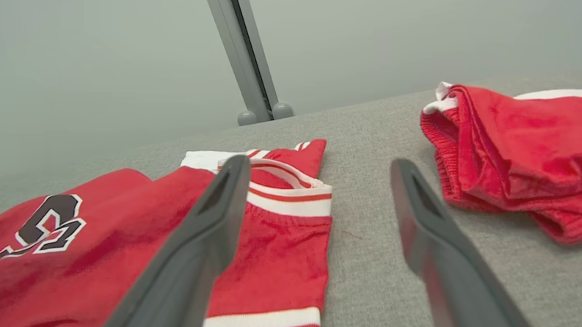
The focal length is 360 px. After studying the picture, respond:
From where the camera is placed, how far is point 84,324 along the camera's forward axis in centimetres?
20.3

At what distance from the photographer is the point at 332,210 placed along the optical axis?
0.829 feet

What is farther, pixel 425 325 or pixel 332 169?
pixel 332 169

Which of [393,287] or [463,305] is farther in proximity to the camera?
[393,287]

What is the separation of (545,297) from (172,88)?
652mm

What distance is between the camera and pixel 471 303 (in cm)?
6.5

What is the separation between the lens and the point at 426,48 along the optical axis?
1.991 ft

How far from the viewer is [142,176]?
0.290m

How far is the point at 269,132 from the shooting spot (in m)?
0.386

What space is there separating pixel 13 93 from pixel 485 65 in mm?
889

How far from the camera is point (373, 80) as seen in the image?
0.651 metres

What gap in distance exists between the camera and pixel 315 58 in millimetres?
637

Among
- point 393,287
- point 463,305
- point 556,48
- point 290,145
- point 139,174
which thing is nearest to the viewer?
point 463,305

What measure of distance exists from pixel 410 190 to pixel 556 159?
0.141 m

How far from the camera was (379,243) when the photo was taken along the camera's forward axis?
0.719 ft

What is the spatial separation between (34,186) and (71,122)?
371mm

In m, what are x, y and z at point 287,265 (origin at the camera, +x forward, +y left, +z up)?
(0.213, 0.002, -0.059)

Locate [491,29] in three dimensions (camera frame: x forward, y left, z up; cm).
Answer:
(57.7, -34.6, 23.2)

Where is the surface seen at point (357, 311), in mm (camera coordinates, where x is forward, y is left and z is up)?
(189, -35, -79)

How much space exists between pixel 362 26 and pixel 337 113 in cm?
27.8

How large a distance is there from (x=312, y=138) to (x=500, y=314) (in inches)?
11.51

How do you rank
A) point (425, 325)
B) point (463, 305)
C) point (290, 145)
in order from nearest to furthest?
1. point (463, 305)
2. point (425, 325)
3. point (290, 145)

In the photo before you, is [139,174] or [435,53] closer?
[139,174]
